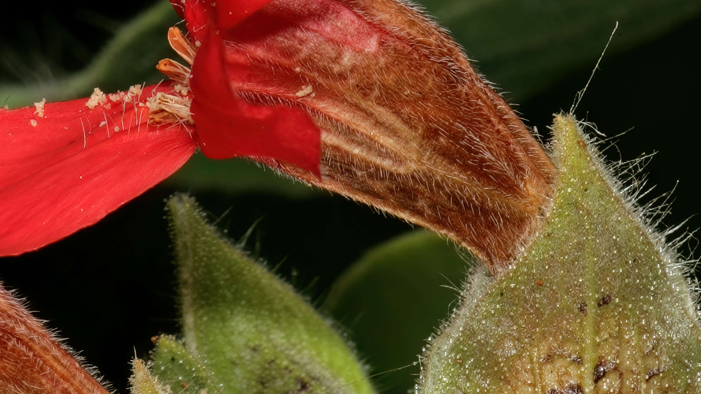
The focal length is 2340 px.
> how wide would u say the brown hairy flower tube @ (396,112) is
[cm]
0.9 centimeters
